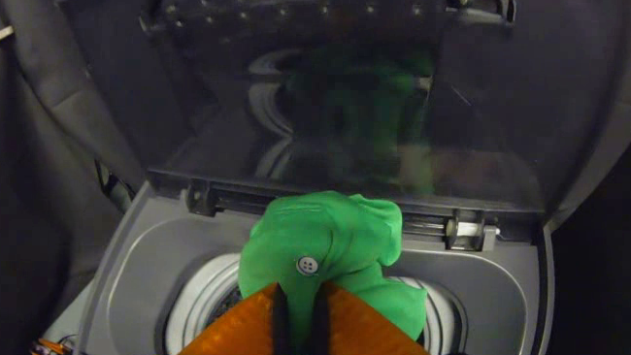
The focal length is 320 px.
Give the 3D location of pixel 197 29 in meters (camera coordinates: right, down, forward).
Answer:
(-0.061, -0.087, 0.139)

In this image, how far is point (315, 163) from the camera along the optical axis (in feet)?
0.69

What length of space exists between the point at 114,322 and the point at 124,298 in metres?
0.03

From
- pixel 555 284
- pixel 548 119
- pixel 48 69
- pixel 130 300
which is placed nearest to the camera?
pixel 548 119

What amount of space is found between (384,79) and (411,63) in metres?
0.02

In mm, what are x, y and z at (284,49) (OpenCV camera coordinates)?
(-15, -71, 142)

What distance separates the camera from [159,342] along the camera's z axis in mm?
250

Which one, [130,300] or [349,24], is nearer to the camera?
[349,24]

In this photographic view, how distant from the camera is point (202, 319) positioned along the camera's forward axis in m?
0.27

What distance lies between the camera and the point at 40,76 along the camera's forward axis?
0.53 m

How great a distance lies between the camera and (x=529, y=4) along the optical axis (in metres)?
0.10

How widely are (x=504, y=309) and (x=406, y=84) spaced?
0.20 metres

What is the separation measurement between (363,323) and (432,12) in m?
0.14

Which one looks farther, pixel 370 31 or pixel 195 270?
pixel 195 270

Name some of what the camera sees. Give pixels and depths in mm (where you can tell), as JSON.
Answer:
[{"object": "transparent lid", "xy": [529, 86]}, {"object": "top-loading washing machine", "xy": [131, 261], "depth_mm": 245}, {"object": "green garment", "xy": [346, 245]}]

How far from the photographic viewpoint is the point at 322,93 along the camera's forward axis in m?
0.16

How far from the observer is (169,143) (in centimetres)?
22.8

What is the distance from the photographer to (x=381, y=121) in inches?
6.62
